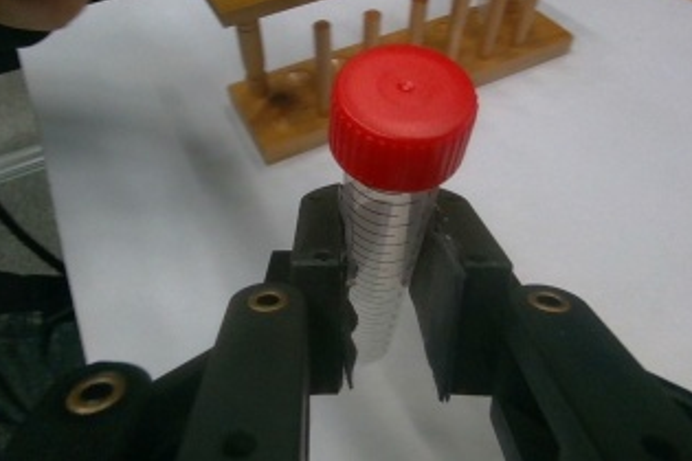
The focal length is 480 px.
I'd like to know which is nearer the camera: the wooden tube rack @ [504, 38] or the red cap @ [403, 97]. The red cap
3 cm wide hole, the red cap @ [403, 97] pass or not Yes
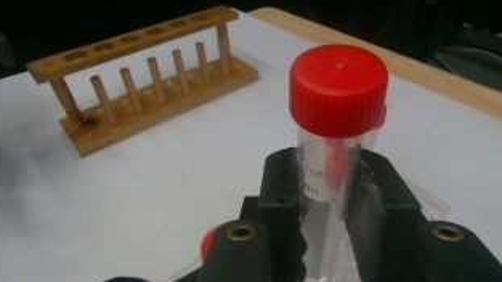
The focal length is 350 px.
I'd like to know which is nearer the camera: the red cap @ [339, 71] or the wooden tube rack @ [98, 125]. The red cap
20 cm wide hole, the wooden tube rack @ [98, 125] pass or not Yes
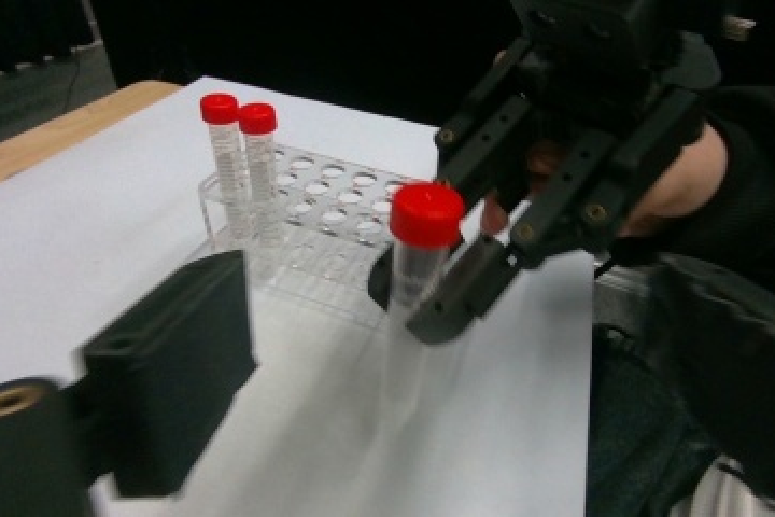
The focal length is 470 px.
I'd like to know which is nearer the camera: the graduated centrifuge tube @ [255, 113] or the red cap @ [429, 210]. The red cap
